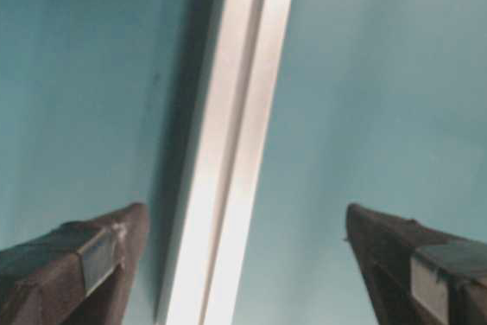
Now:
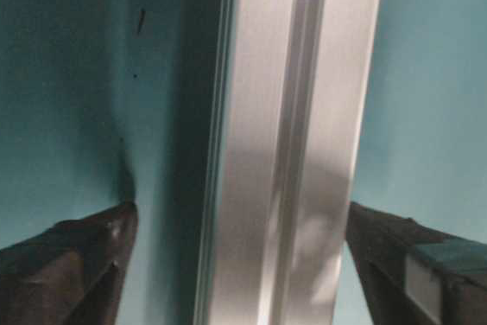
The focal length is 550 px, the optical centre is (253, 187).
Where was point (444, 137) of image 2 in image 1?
[327, 163]
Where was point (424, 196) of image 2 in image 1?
[313, 196]
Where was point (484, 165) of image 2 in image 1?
[349, 181]
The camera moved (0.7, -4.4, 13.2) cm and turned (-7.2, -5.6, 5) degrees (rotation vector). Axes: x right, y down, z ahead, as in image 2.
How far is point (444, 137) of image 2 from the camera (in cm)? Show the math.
In image 1: (327, 163)
Lens distortion: small
With the camera's turn undone = (327, 163) rotated by (7.2, 5.6, -5) degrees = (379, 83)
Shift in x = 379 - 444 = -65 px
Pixels from centre = 379 - 253 = 126 px
Depth = (focal length * move right - pixels from centre * move ahead) / shift = (550 * 0.7 - 126 * 13.2) / (-65) = (385 - 1663.2) / (-65) = -1278.2 / (-65) = 19.7 cm
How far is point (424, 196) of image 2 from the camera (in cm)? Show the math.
In image 1: (313, 196)
Lens distortion: small
With the camera's turn undone = (313, 196) rotated by (7.2, 5.6, -5) degrees = (366, 118)
Shift in y = 118 - 196 = -78 px
Pixels from centre = 118 - 187 = -69 px
Depth = (focal length * move down - pixels from centre * move ahead) / shift = (550 * (-4.4) - (-69) * 13.2) / (-78) = (-2420 - (-910.8)) / (-78) = -1509.2 / (-78) = 19.3 cm
